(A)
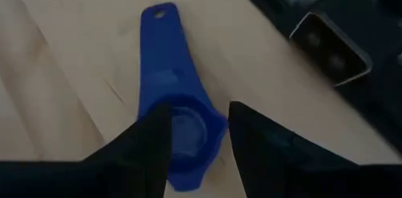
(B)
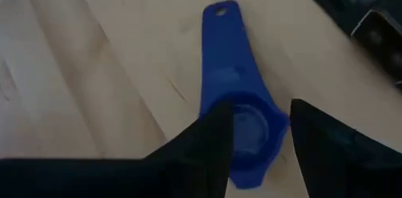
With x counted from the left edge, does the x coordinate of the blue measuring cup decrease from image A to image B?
no
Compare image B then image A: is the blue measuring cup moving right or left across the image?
left
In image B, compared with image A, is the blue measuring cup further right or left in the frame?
right
